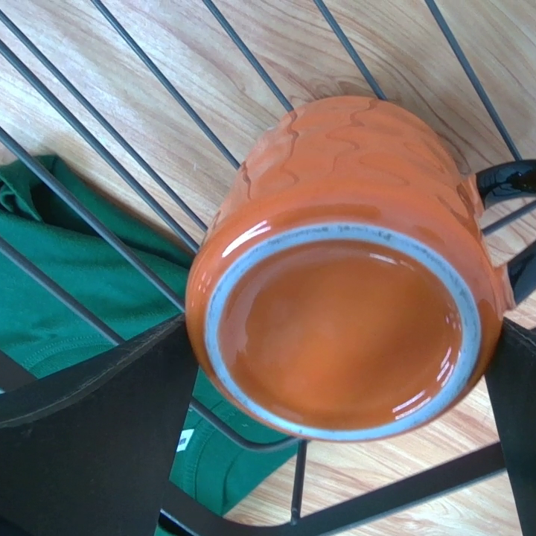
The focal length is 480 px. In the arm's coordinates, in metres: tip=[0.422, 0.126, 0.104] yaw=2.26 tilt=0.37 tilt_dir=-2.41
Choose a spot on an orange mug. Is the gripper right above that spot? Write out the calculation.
Orange mug: at (351, 295)
Spot straight below the gripper: (338, 321)
Offset right in the image ≈ 0.004 m
Offset up in the image ≈ 0.027 m
Image right, in the arm's axes = (cos(yaw), sin(yaw)) = (cos(2.26), sin(2.26)) = (-0.636, 0.772)
Image up, in the arm's axes = (-sin(yaw), cos(yaw)) = (-0.772, -0.636)
Move = offset right × image right + offset up × image up = 0.004 × (-0.636, 0.772) + 0.027 × (-0.772, -0.636) = (-0.023, -0.014) m
New position = tip + move = (0.422, 0.126) + (-0.023, -0.014) = (0.399, 0.112) m
Distance to move = √((-0.023)² + (-0.014)²) = 0.027 m
Lined up (within 0.02 m)? 0.027 ≥ 0.02, so no
